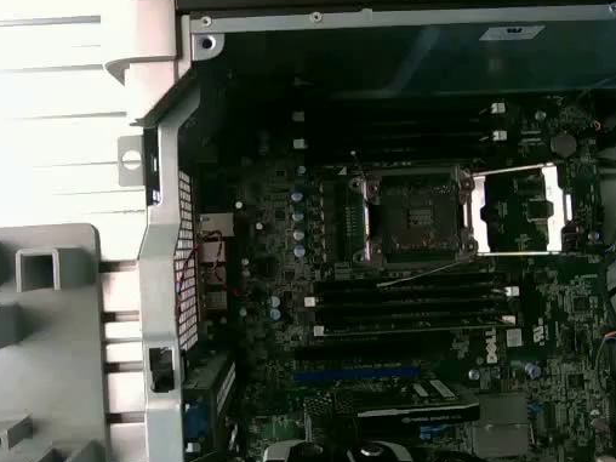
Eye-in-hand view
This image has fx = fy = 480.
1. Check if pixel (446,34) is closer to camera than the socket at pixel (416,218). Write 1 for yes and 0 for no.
1
